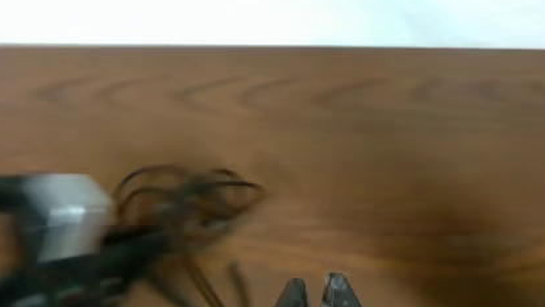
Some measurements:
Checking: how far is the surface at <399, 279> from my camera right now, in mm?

~447 millimeters

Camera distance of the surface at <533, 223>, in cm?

~46.6 centimeters

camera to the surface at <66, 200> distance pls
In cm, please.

~27.3 centimeters

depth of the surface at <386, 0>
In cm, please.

~56.5 centimeters

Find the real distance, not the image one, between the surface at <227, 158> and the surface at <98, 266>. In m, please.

~0.272 meters

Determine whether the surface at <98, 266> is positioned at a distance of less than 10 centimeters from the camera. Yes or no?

no

